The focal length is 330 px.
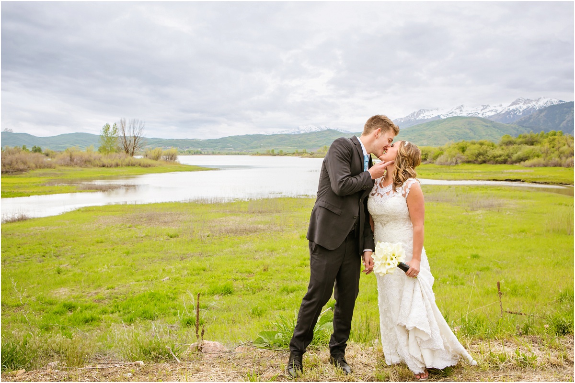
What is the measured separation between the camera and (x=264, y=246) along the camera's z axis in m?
14.0

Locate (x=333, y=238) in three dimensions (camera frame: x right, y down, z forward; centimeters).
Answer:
(49, 51, 351)

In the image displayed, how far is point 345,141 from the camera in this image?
11.6 ft

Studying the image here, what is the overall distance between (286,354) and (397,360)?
1.39m

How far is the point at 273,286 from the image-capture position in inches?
384

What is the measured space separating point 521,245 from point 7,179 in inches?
2198

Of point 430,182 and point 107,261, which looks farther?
point 430,182

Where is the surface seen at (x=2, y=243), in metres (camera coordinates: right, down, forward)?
(-12.51, 2.27, 14.30)

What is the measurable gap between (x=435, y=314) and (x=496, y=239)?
45.4 ft

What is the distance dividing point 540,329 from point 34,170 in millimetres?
69757

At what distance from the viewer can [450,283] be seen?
9.59 meters

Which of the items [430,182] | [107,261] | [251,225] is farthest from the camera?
[430,182]

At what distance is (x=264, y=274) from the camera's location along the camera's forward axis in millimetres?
10734

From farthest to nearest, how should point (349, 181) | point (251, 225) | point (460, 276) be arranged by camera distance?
point (251, 225) → point (460, 276) → point (349, 181)

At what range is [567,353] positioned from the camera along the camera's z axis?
4.11 metres

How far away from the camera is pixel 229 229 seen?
17.3 meters

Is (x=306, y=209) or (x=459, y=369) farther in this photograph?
(x=306, y=209)

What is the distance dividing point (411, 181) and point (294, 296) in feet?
19.9

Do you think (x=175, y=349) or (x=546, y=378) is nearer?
(x=546, y=378)

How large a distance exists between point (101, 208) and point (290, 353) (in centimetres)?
2441

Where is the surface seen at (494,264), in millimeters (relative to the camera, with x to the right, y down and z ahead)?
(7132, 2529, 11258)

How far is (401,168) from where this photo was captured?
11.9 ft

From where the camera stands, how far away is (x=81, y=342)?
489cm
